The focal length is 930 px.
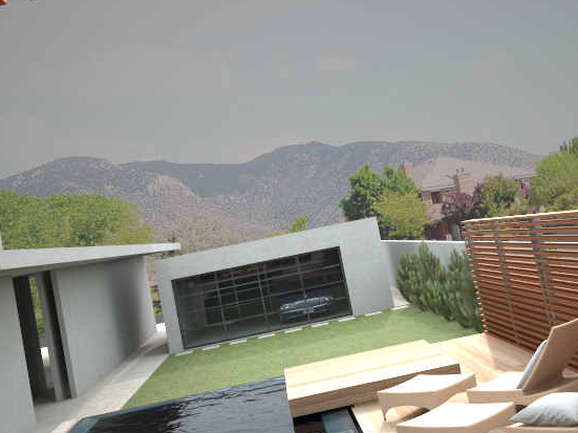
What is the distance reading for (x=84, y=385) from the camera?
74.9 ft

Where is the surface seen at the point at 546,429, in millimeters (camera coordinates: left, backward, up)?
(-1912, -6950, -1577)

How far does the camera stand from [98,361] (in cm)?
2492

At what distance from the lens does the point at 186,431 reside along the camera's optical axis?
1146 centimetres

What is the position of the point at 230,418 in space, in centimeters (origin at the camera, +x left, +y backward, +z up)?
(71, -1168, -248)

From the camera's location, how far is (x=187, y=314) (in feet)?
92.1

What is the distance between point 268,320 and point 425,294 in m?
6.25

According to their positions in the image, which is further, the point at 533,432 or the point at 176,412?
the point at 176,412

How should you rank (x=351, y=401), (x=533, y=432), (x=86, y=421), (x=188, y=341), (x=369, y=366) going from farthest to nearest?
(x=188, y=341) > (x=86, y=421) > (x=369, y=366) > (x=351, y=401) > (x=533, y=432)

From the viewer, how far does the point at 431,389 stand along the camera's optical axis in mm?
9339

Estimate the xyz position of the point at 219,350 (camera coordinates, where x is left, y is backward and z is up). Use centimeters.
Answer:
(189, -2600, -367)

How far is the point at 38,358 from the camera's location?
24825 millimetres

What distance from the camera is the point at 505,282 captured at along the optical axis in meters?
12.4

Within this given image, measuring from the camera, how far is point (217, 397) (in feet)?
44.3

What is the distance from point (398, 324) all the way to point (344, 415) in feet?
43.0

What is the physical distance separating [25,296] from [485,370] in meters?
16.2

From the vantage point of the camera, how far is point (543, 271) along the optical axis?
1060cm

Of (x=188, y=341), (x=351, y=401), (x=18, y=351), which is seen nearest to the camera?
(x=351, y=401)

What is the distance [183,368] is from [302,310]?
18.5 ft

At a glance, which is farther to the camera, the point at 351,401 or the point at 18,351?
the point at 18,351

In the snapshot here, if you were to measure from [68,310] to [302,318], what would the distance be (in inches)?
315

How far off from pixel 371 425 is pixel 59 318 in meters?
13.7

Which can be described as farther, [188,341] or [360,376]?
[188,341]
